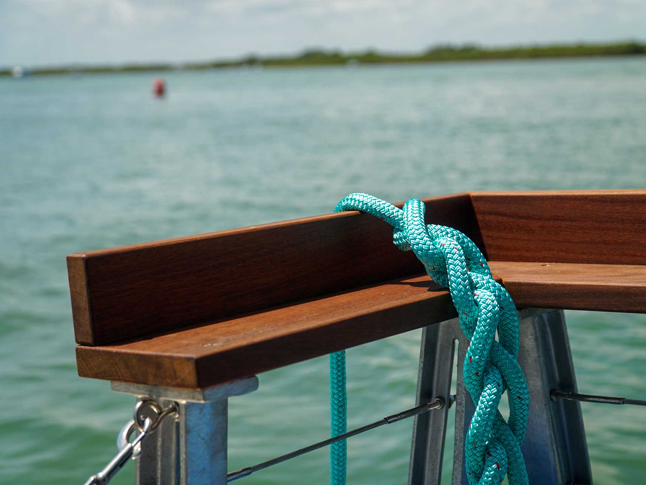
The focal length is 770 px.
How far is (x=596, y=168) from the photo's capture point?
12576mm

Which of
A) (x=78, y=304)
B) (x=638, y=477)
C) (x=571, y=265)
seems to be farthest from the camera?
(x=638, y=477)

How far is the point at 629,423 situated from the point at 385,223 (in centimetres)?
304

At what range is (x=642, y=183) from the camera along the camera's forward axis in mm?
10716

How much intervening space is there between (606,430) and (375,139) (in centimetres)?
1554

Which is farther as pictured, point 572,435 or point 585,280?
point 572,435

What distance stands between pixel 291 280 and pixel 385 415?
3.15m

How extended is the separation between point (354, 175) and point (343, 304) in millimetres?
12252

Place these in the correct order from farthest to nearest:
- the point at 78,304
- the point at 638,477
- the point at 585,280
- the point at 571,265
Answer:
the point at 638,477, the point at 571,265, the point at 585,280, the point at 78,304

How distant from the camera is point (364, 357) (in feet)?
16.3

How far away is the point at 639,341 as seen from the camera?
510 centimetres

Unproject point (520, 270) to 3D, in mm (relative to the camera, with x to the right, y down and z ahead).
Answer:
(350, 49, 1364)

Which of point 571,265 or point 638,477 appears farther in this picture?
point 638,477

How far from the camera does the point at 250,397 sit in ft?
15.0

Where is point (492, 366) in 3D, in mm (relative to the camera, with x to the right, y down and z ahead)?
(252, 183, 1145)

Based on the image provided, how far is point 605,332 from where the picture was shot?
524 centimetres

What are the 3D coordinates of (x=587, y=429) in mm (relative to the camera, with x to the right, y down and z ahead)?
(1325, 937, 3851)

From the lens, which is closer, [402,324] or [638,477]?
[402,324]

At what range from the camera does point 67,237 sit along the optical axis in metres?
9.23

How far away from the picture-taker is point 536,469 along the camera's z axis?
1381 mm

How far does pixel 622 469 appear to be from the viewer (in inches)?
142

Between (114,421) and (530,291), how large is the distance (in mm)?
3720

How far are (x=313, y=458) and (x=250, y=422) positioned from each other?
55cm
